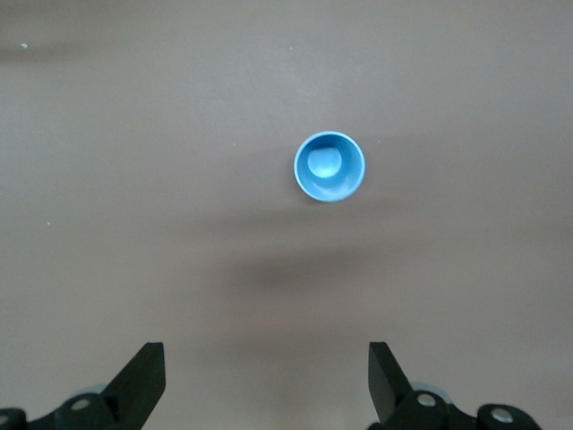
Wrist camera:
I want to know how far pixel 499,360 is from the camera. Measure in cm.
about 56.7 cm
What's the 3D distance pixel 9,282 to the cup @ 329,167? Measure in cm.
about 53.3 cm
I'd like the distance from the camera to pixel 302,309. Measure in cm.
about 55.0 cm
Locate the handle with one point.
I don't see the handle anywhere in the frame.
